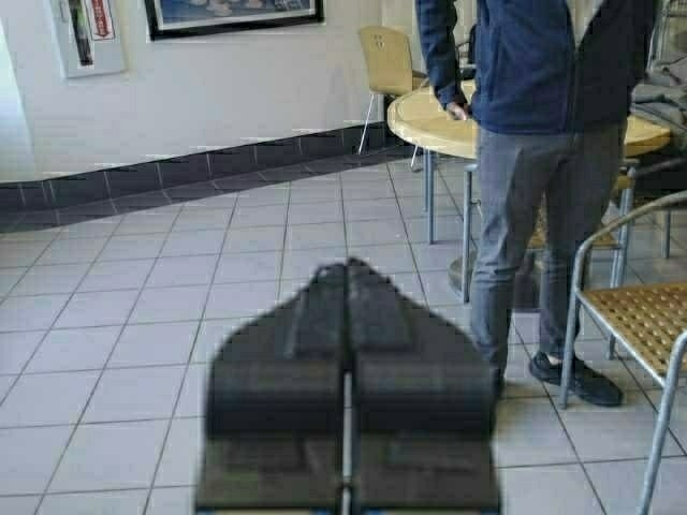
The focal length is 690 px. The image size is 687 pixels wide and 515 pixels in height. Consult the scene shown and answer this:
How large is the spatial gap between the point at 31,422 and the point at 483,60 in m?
1.55

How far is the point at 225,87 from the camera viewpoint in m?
3.50

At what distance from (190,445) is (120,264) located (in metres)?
1.22

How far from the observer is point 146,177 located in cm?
350.5

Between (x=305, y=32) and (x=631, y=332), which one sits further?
(x=305, y=32)

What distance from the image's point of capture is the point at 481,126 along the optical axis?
1.55 m

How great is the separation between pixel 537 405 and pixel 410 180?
5.746 ft

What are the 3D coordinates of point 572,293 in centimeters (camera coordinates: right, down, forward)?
(48.9, 12.9, 171.8)

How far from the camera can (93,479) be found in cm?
171.9

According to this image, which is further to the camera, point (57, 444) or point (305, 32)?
point (305, 32)

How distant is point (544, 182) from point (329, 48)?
235.8 centimetres

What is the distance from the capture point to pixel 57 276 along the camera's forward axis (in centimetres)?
273.9

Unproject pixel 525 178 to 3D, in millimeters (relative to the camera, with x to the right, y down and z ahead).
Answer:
(329, -138, 1523)

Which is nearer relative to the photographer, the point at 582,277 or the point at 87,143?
the point at 582,277

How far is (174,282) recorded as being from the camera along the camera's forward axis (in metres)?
2.64

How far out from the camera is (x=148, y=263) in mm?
2796

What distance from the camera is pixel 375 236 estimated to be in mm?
2894

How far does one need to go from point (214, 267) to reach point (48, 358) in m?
0.71

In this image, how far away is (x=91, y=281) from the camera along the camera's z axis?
8.788 ft

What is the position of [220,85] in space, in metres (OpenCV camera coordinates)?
(-0.776, -0.787, 3.490)

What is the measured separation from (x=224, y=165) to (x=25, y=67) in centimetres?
102.4
